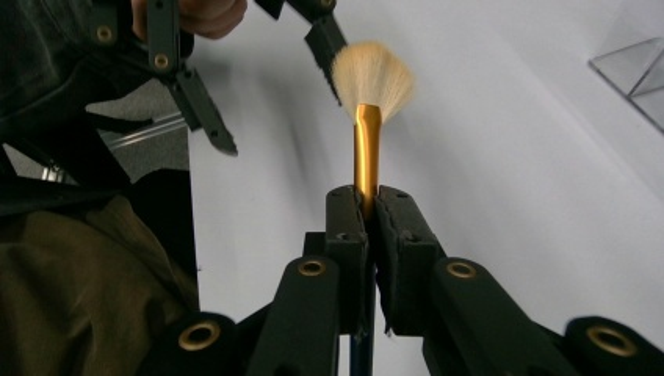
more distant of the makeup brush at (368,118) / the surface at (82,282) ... the surface at (82,282)
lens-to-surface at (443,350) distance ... 2.6 inches
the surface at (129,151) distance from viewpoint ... 48.0 inches
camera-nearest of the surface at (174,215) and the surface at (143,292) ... the surface at (143,292)
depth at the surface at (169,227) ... 13.7 inches
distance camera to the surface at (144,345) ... 10.7 inches
